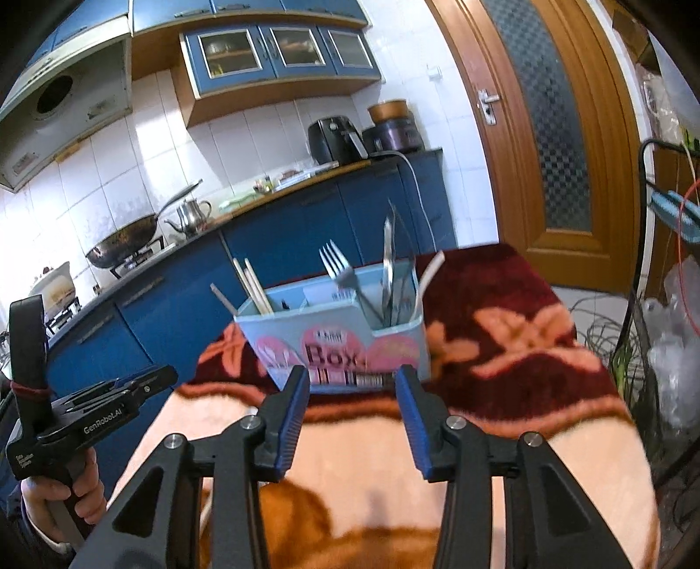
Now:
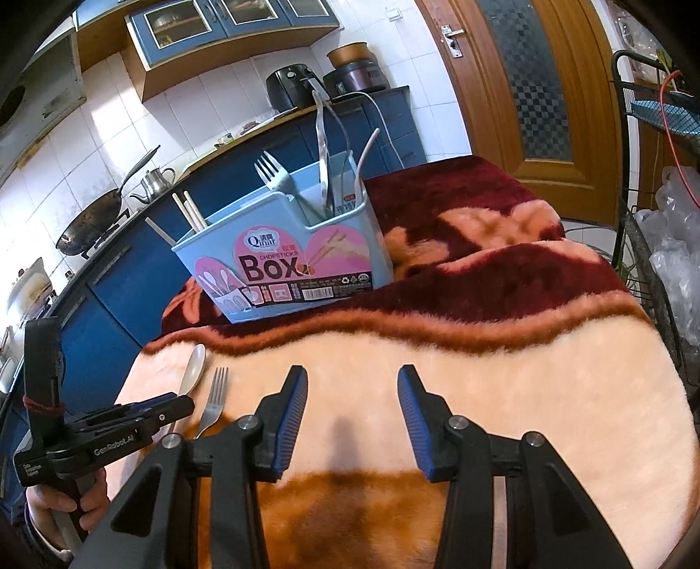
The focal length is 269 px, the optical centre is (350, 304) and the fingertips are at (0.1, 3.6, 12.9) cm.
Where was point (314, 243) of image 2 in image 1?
[376, 344]
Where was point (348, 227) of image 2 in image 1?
[406, 336]
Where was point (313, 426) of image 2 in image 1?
[363, 490]
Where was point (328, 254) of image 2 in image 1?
[385, 353]
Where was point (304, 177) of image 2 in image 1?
[367, 277]
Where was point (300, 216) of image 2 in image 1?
[366, 320]
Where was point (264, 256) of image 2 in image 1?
[329, 347]
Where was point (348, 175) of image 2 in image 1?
[409, 285]
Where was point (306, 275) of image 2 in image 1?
[363, 367]
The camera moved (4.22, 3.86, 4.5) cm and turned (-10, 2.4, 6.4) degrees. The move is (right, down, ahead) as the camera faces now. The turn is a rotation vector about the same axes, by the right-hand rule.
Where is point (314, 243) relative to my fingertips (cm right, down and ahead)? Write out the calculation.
Same point in image 1: (376, 344)
Lens distortion: small
Without the rotation = (376, 344) rotated by (10, -2.4, -6.4) degrees = (366, 294)
Shift in x = 366 - 314 = 52 px
Pixels from centre = 366 - 350 = 16 px
Depth = (focal length × move right - pixels from centre × move ahead) / shift = (269 × 4.22 - 16 × 4.5) / 52 = (1135.18 - 72) / 52 = 1063.18 / 52 = 20.4 cm
Right of the camera = (x - centre x) × depth / focal length = (314 - 350) × 20.4 / 269 = -2.7 cm
Down from the camera = (y - centre y) × depth / focal length = (243 - 304) × 20.4 / 269 = -4.6 cm
From the fingertips = (right, down, depth) - fingertips = (-2.7, -4.6, 20.4) - (0.1, 3.6, 12.9) = (-2.8, -8.2, 7.5) cm
Between the fingers? no
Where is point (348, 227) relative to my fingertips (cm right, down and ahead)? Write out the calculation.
Same point in image 1: (406, 336)
Lens distortion: small
Without the rotation = (406, 336) rotated by (10, -2.4, -6.4) degrees = (395, 283)
Shift in y = 283 - 227 = 56 px
Pixels from centre = 283 - 304 = -21 px
Depth = (focal length × move down - pixels from centre × move ahead) / shift = (269 × 3.86 - (-21) × 4.5) / 56 = (1038.34 - (-94.5)) / 56 = 1132.84 / 56 = 20.2 cm
Right of the camera = (x - centre x) × depth / focal length = (348 - 350) × 20.2 / 269 = -0.2 cm
Down from the camera = (y - centre y) × depth / focal length = (227 - 304) × 20.2 / 269 = -5.8 cm
From the fingertips = (right, down, depth) - fingertips = (-0.2, -5.8, 20.2) - (0.1, 3.6, 12.9) = (-0.3, -9.4, 7.3) cm
Between the fingers? no
